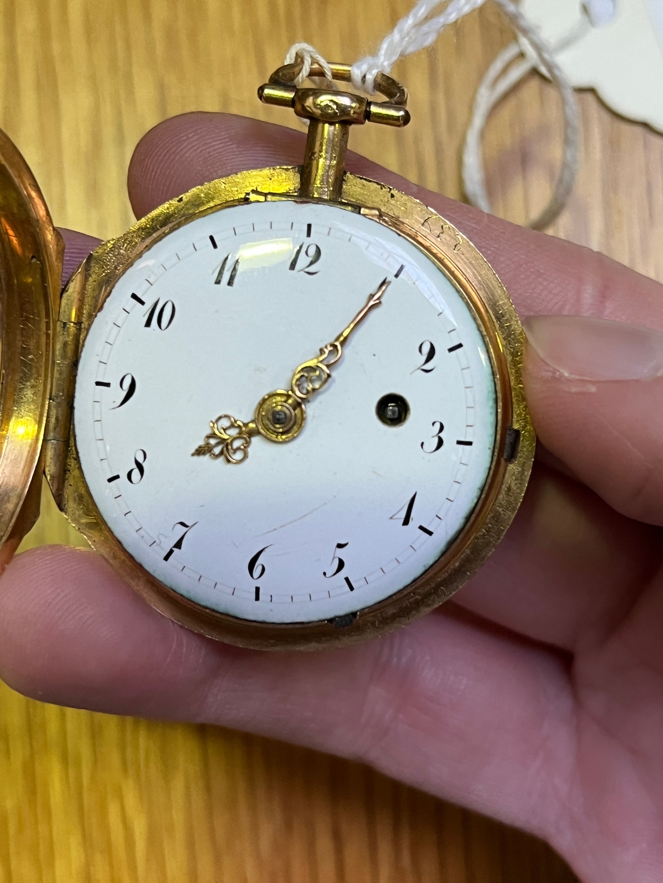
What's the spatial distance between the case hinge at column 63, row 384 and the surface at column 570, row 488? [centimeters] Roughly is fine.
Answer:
That's roughly 5 cm.
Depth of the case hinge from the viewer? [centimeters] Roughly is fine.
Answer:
I'd estimate 11 cm.
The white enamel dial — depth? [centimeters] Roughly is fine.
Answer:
Maybe 10 cm.
